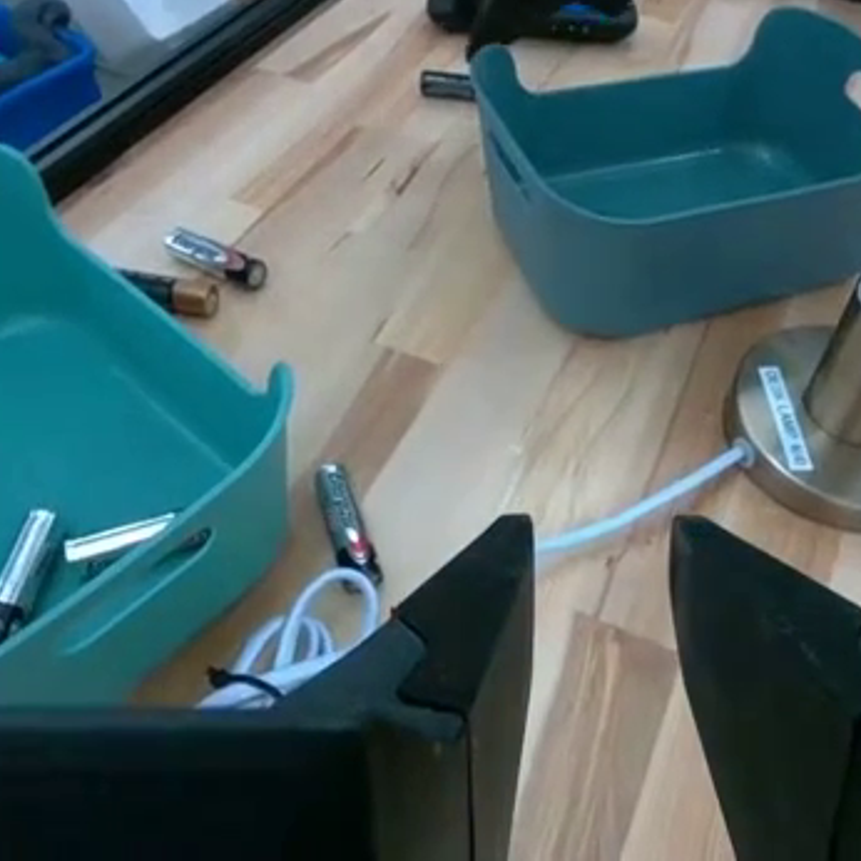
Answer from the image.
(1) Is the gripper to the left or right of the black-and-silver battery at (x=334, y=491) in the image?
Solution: Right
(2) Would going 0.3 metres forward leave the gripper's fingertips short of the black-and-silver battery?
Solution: No
